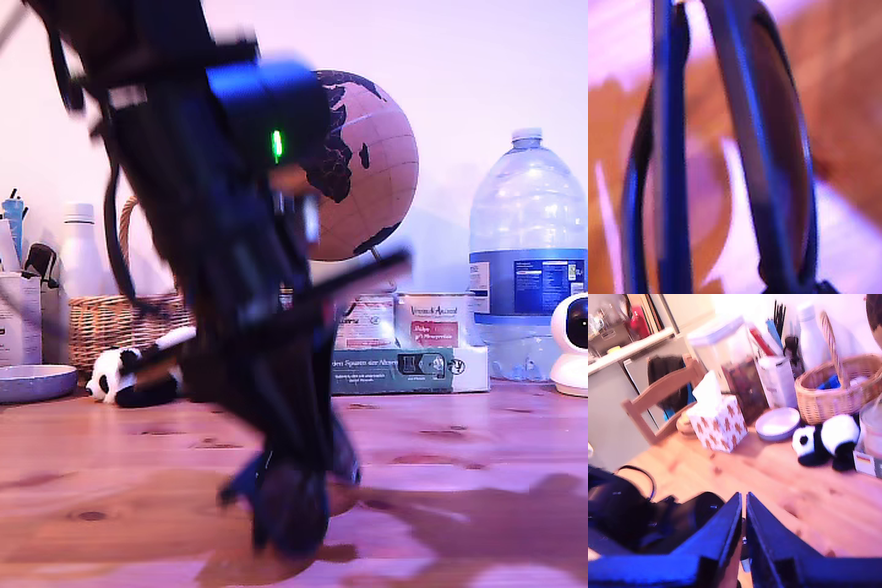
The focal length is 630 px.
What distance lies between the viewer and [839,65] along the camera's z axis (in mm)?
164

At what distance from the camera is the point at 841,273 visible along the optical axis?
16.5cm

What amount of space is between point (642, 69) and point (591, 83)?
0.012 metres

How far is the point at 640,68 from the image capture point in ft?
0.498

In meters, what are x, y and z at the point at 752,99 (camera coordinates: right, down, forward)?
(0.003, -0.007, 0.098)

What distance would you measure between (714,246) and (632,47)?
0.170 ft

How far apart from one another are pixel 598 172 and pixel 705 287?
38 mm

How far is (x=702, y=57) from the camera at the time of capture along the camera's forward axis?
0.154 m

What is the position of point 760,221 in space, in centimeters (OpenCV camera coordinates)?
(0.4, 1.1, 9.5)

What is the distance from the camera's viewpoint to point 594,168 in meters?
0.150

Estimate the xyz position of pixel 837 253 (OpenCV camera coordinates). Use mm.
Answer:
(27, 28, 165)

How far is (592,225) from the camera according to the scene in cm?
15.0

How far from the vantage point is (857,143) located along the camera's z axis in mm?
165

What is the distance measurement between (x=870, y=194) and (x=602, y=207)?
70 millimetres

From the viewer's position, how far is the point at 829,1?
16.3 cm

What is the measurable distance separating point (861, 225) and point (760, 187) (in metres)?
0.080

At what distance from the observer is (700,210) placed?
0.509 ft

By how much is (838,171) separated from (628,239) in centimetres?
5.8
